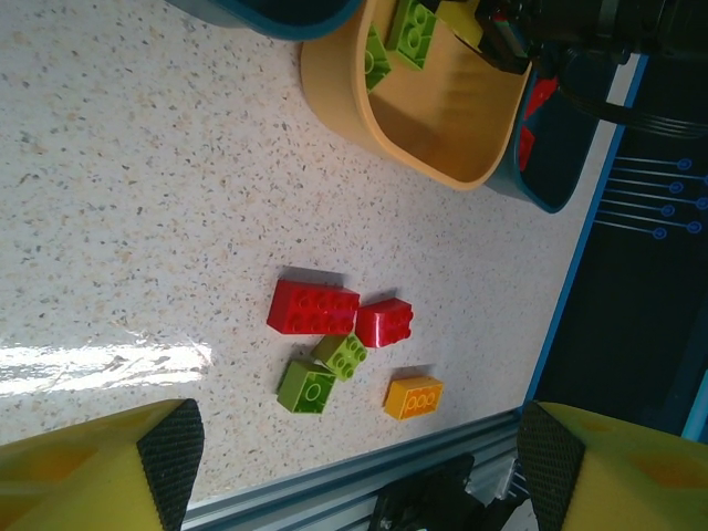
Q: the spot where the orange brick located at (413,396) is: what camera-relative move (left/right, up/down, forward/back) gets the small red brick located at (386,321) there?
A: right: 3.0 centimetres / up: 7.9 centimetres / forward: 5.8 centimetres
B: left: 3.0 centimetres / down: 7.9 centimetres / forward: 5.8 centimetres
C: left: 3.0 centimetres / up: 7.9 centimetres / forward: 5.8 centimetres
D: right: 3.0 centimetres / down: 7.9 centimetres / forward: 5.8 centimetres
A: D
Q: Where the large red brick located at (313,306) currently is, that's where the small red brick located at (386,321) should go; what's the move in the camera's left/right, up/down and forward/back directions?
A: right: 5.4 centimetres / up: 1.8 centimetres / back: 6.0 centimetres
B: left: 5.4 centimetres / up: 1.8 centimetres / back: 6.0 centimetres
A: B
